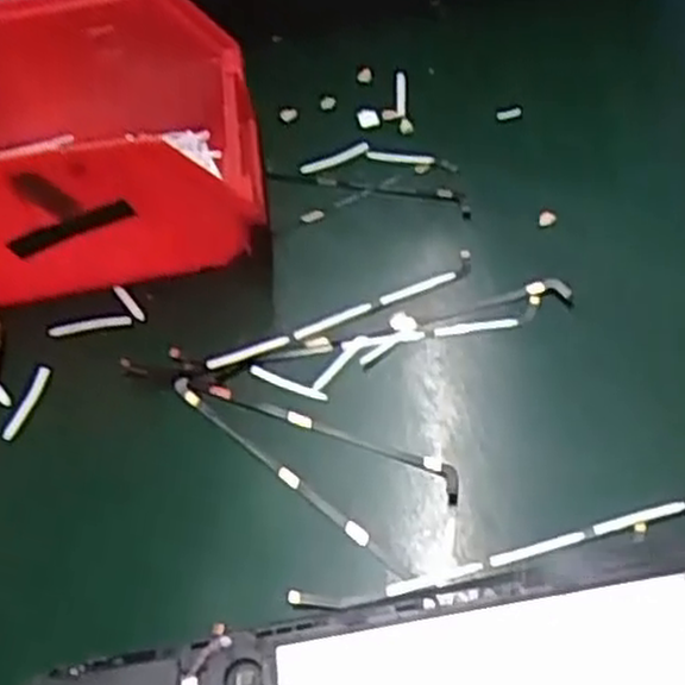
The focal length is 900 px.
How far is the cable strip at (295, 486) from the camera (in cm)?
32.1
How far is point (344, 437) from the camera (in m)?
0.326
